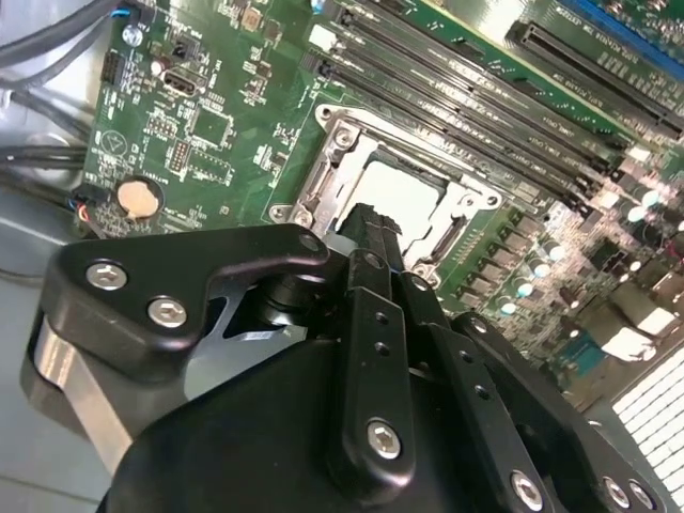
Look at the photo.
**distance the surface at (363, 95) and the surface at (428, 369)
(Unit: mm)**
approximately 135 millimetres

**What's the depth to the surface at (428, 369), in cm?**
approximately 9.4 centimetres

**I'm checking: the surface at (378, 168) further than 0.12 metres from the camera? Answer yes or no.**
yes

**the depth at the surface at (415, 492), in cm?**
approximately 6.4 centimetres

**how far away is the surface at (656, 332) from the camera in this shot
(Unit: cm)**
approximately 22.1 centimetres

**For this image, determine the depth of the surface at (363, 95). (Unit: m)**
approximately 0.188 metres

